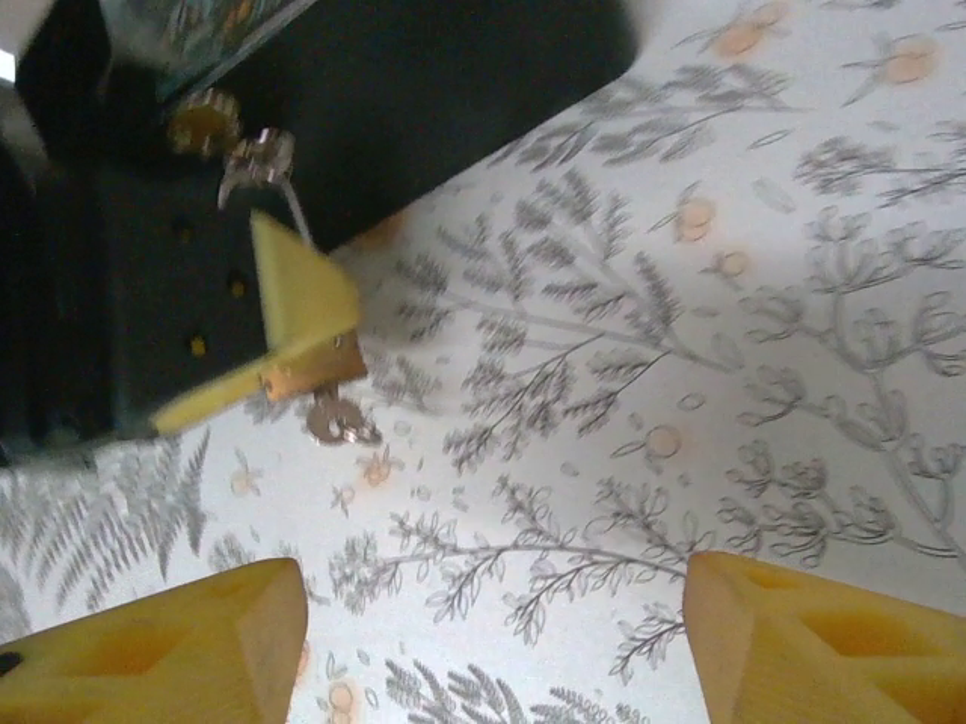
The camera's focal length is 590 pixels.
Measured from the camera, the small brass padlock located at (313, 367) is 17.0 cm away.
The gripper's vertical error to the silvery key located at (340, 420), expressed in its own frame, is 2.2 cm down.
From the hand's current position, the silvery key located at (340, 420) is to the left.
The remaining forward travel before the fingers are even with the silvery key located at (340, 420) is 8.8 cm.
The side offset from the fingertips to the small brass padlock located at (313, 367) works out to 5.1 cm to the left.
